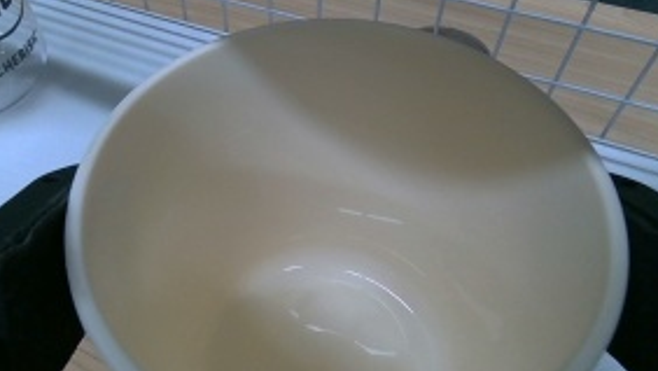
[request] how far away is the cup located at column 344, row 241 from the camera in this shot
(Unit: m)
[reply] 0.126 metres
[request] From where this photo was taken, how far away is the point at column 33, row 31, in m?
[reply] 0.203 metres
[request] Depth of the point at column 17, row 24 from the viewer, in m?
[reply] 0.191 metres
[request] Does the camera see the point at column 633, row 17 at a greater distance than the point at column 547, row 136? Answer yes or no.
[reply] yes
[request] Guess how far the point at column 397, row 187 is from the lens. (Unit: m)
[reply] 0.114 metres
[request] Depth of the point at column 334, row 206 from the viewer, in m?
[reply] 0.122 metres
[request] What depth would a depth sensor at the camera report for the point at column 409, row 227, in m?
[reply] 0.117 metres
